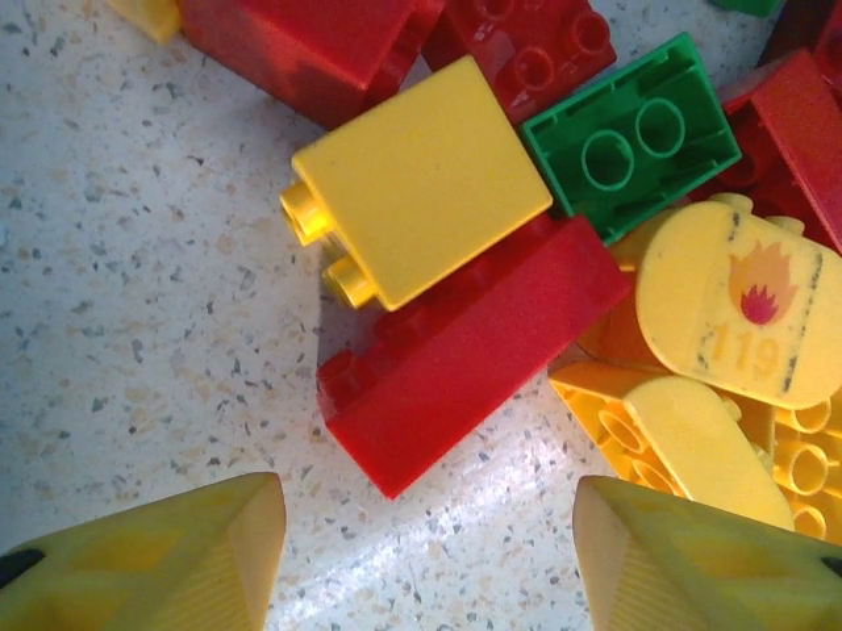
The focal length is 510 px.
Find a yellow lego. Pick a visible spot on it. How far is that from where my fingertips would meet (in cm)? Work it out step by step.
Where the fingertips would meet: at (427, 502), depth ≈ 9.3 cm
Yellow lego: at (428, 178), depth ≈ 9.1 cm
Forward = object depth − fingertip depth = 9.1 − 9.3 = -0.2 cm
Right of the fingertips ≈ 0.0 cm
Down from the fingertips ≈ -5.8 cm
Distance = √(forward² + right² + down²) = √((-0.2)² + 0.0² + (-5.8)²) = 5.8 cm
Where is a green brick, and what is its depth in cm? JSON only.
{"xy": [624, 147], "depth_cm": 11.2}
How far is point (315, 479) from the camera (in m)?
0.119
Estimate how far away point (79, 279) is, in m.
0.105
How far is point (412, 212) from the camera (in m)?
0.090
